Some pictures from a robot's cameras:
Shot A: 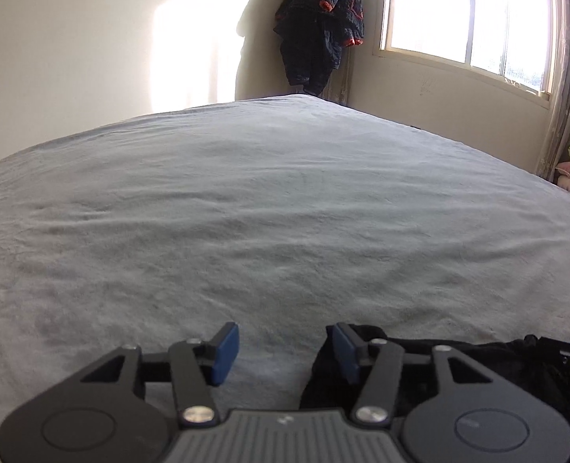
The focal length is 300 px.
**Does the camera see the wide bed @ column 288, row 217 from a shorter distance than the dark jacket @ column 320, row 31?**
Yep

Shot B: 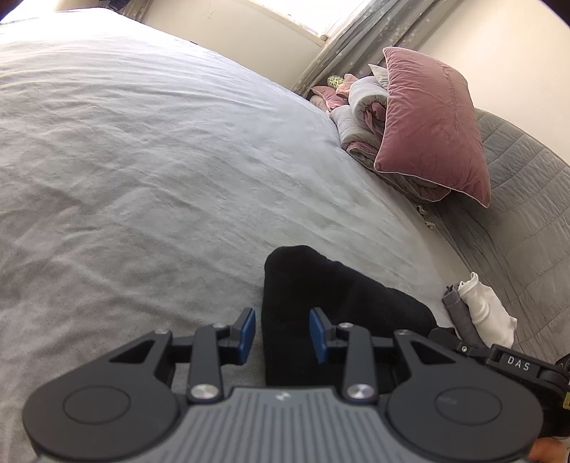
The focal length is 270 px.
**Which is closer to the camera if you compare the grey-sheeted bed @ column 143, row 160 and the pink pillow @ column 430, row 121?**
grey-sheeted bed

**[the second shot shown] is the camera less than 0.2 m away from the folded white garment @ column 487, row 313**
Nope

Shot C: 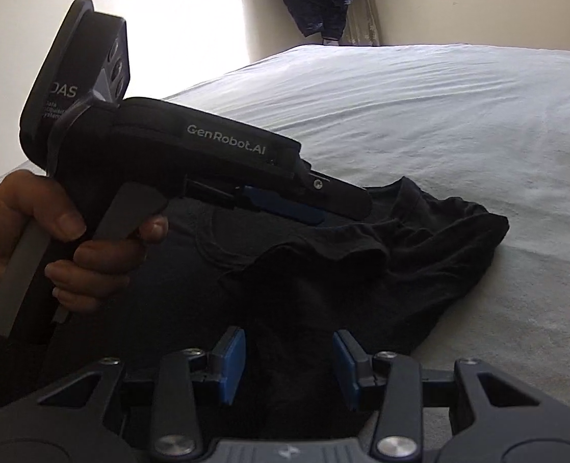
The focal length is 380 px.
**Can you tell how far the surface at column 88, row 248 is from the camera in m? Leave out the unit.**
0.188

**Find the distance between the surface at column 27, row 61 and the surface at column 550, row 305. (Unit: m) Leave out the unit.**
2.019

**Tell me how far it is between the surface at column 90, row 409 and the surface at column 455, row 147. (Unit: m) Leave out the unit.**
0.393

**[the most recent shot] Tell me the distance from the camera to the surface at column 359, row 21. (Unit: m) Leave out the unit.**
2.297

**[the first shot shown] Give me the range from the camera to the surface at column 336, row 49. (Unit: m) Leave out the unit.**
1.815

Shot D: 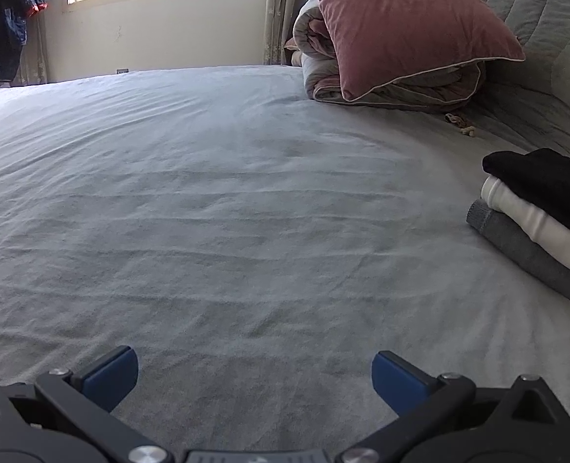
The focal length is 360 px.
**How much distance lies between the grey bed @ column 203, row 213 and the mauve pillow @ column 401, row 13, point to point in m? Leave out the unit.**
0.584

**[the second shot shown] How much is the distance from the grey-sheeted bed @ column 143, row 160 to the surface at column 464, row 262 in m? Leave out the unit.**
0.952

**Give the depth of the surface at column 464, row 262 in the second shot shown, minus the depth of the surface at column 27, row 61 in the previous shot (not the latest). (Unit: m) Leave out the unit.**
-0.601

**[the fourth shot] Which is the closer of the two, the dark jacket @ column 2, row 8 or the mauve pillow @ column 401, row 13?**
mauve pillow

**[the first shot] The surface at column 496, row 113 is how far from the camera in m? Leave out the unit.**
1.603

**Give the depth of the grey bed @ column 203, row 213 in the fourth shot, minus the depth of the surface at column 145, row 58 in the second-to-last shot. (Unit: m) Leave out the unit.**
-1.429

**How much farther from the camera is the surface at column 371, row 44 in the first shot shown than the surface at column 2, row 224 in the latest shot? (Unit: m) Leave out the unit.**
1.606

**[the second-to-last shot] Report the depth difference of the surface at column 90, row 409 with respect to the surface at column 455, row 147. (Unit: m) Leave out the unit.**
-0.301

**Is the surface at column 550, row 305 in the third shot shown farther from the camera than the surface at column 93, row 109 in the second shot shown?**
Nope

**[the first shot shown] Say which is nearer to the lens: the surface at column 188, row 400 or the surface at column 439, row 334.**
surface at column 188, row 400

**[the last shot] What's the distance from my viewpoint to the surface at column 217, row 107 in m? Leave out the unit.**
0.771

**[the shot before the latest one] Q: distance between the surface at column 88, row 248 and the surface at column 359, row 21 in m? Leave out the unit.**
2.642

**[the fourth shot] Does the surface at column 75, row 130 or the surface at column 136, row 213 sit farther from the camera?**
surface at column 75, row 130

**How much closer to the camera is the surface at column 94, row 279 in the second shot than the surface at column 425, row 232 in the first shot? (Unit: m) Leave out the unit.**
0.168

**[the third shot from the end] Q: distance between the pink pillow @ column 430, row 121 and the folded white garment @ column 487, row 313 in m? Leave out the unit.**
0.578

